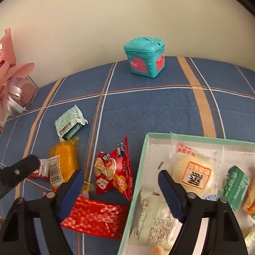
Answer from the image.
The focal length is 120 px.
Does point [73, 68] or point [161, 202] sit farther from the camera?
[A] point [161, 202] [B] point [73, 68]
B
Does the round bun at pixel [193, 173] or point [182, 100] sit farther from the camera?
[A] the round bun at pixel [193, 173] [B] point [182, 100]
B
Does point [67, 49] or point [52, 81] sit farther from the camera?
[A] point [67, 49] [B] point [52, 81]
B
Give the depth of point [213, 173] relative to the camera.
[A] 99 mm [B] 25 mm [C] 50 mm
A
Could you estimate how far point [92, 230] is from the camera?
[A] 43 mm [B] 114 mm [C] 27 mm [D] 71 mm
B
